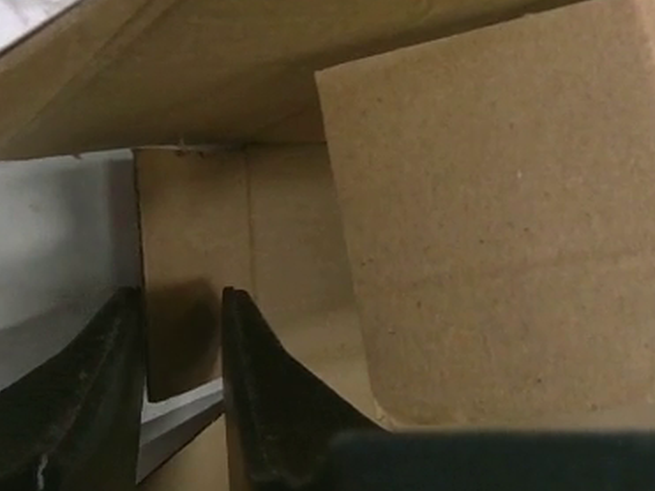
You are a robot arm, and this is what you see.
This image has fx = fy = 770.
From the camera's point of view, which is nearer: the spot at pixel x=87, y=191 or the spot at pixel x=609, y=341?
the spot at pixel x=609, y=341

Judging by depth only, is the spot at pixel x=486, y=223 nearer to the viewer than the spot at pixel x=184, y=318? (Y/N)
Y

From where the camera is, is the spot at pixel x=631, y=36 the more distant one compared to the spot at pixel x=101, y=237? (Y/N)
N

Depth of the spot at pixel x=525, y=89 from the viewer (cm)?
9.3 centimeters

Could you work out the distance between the spot at pixel x=486, y=223 and the spot at pixel x=609, y=341 (cm)?
1.8 centimeters

